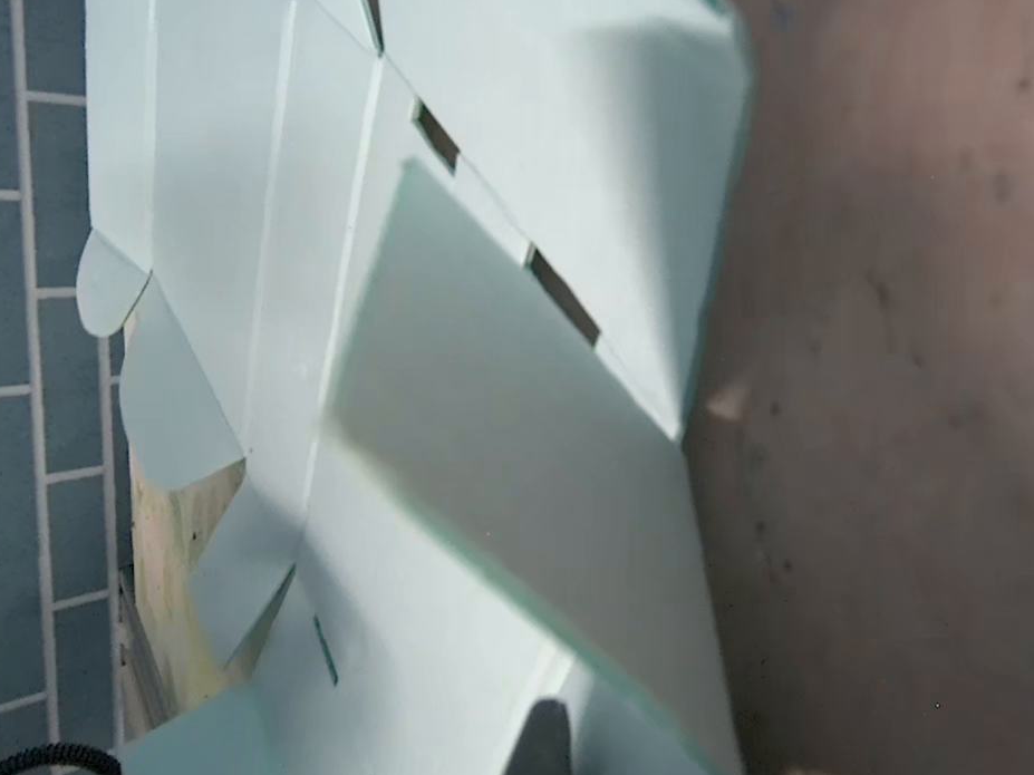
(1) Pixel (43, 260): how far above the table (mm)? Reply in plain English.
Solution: Measured up from the table, pixel (43, 260) is at 37 millimetres.
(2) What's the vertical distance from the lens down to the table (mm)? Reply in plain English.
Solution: The camera is 68 millimetres above the table.
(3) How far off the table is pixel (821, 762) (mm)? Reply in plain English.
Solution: Pixel (821, 762) is 0 millimetres above the table.
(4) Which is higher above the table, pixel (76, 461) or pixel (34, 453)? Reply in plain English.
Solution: Of pixel (76, 461) and pixel (34, 453), pixel (34, 453) is higher.
